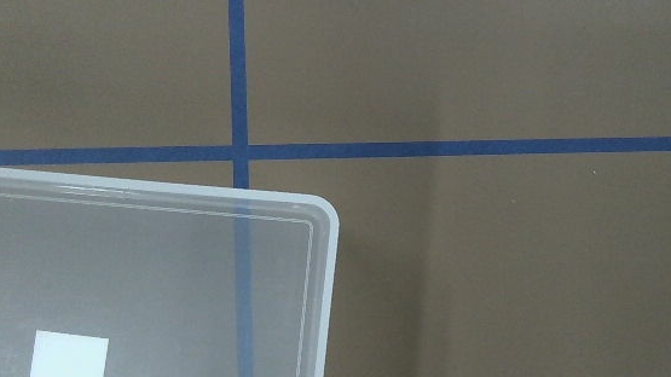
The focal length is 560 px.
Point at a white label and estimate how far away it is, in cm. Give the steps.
Pixel: (69, 361)
Endpoints: (33, 357), (104, 366)
Span in the image = √((104 - 33)² + (366 - 357)²) = 72 px
Actual span ≈ 4.4 cm
Depth = focal length × actual span / span in the image = 560 × 4.4 / 72 = 34.2 cm
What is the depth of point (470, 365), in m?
0.378
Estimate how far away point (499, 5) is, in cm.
38.3
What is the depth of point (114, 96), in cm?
36.1
